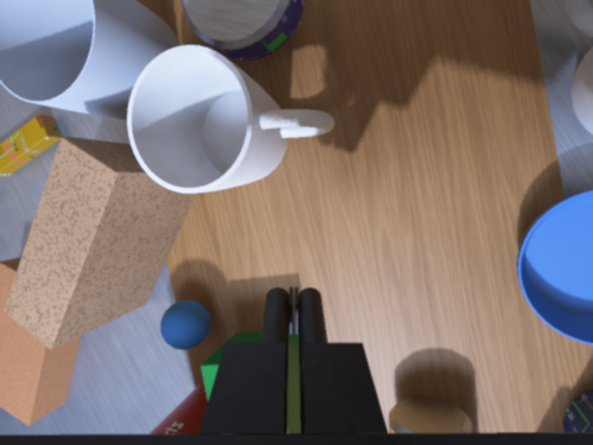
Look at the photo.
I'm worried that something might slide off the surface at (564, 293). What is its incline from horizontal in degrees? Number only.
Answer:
0
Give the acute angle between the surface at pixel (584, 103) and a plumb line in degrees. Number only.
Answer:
7
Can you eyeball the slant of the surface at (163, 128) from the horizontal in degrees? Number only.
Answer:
86
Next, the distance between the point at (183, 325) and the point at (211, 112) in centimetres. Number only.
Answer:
16.8
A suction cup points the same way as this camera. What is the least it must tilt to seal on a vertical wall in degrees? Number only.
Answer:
72
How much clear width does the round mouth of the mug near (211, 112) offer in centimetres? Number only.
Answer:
7.9
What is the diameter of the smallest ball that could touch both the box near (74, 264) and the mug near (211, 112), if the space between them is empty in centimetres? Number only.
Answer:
0.5
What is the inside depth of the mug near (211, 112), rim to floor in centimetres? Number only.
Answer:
7.3
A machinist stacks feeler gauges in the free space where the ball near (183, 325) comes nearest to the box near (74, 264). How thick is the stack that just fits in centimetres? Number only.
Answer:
3.0
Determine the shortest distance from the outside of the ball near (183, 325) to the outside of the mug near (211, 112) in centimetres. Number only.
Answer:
10.2
